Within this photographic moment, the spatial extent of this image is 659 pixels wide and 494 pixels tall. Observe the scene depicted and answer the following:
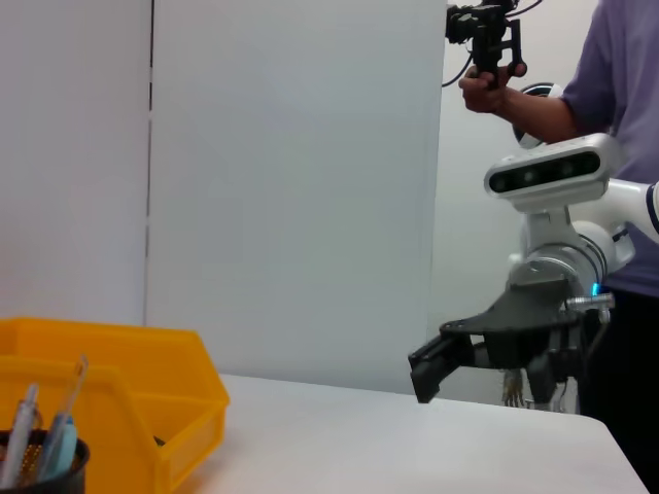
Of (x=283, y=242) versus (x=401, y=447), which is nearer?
(x=401, y=447)

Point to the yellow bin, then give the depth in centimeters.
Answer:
(155, 402), 57.0 centimeters

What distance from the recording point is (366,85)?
0.826m

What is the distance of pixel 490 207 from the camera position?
247.8 centimetres

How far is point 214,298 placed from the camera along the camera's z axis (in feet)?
2.874

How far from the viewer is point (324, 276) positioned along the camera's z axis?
2.809ft

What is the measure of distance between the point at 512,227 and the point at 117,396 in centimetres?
222.6

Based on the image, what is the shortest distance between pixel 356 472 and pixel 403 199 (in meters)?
0.387

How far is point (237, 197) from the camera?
0.858 m

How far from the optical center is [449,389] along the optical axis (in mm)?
2544

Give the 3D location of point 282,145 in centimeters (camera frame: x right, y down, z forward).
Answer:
(-5.4, -14.0, 84.5)

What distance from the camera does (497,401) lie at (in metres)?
2.512

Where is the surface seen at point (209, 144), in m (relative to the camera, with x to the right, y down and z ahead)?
(-0.153, -0.143, 0.855)

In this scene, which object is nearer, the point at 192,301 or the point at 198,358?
the point at 198,358

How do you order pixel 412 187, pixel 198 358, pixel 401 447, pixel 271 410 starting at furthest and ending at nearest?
1. pixel 412 187
2. pixel 271 410
3. pixel 401 447
4. pixel 198 358

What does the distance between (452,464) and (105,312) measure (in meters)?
0.454

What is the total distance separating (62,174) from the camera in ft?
2.223

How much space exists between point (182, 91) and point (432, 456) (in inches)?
22.16
